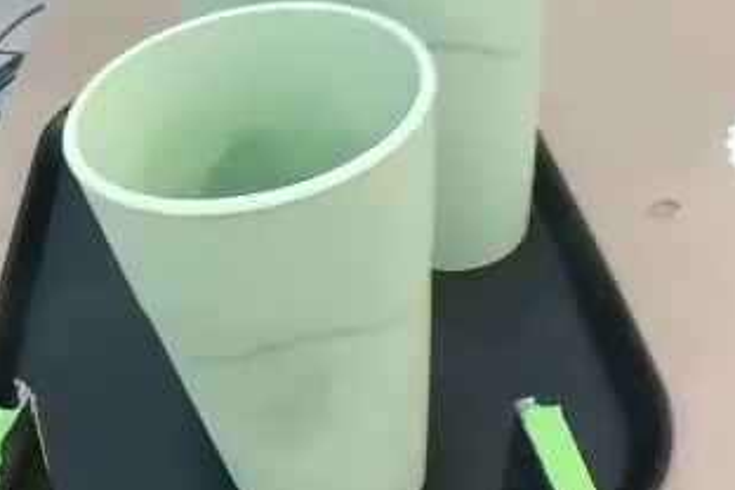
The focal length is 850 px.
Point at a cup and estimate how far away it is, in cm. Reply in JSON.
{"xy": [248, 154], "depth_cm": 25.0}
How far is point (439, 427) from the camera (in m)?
0.29
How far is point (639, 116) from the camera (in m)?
0.42
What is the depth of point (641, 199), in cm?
37.2
